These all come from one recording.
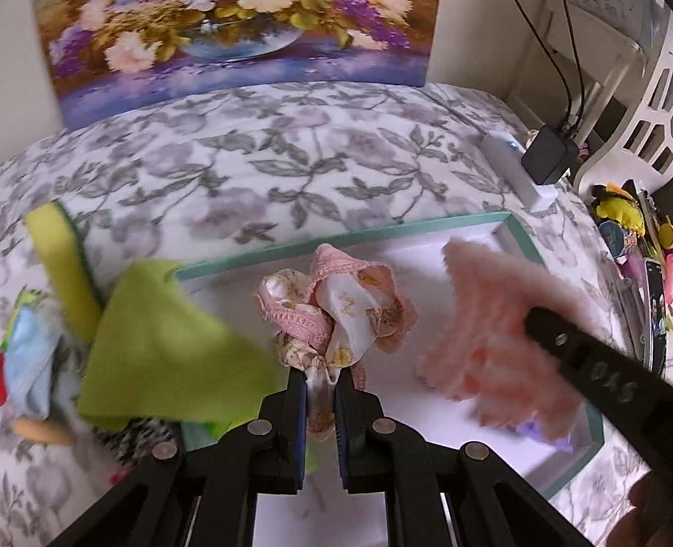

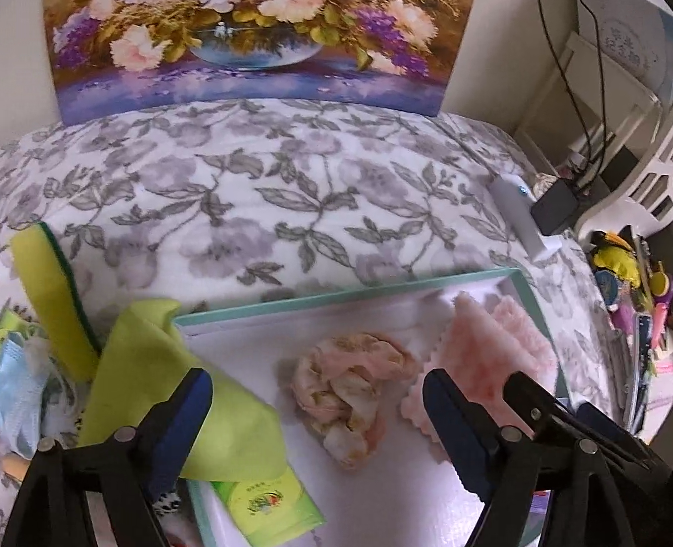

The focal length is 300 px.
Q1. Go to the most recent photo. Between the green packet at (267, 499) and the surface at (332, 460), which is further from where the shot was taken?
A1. the surface at (332, 460)

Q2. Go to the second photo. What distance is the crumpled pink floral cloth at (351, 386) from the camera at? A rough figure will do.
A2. around 6 inches

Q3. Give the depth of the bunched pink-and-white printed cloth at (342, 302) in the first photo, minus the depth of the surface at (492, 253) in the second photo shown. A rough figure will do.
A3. -7 inches

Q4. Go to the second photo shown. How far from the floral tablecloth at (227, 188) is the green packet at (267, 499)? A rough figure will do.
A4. around 10 inches

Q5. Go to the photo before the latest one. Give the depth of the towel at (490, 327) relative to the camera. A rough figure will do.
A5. around 6 inches

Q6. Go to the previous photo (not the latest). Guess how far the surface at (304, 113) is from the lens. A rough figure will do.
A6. around 13 inches

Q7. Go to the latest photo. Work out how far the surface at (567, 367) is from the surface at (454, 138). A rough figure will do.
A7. around 13 inches

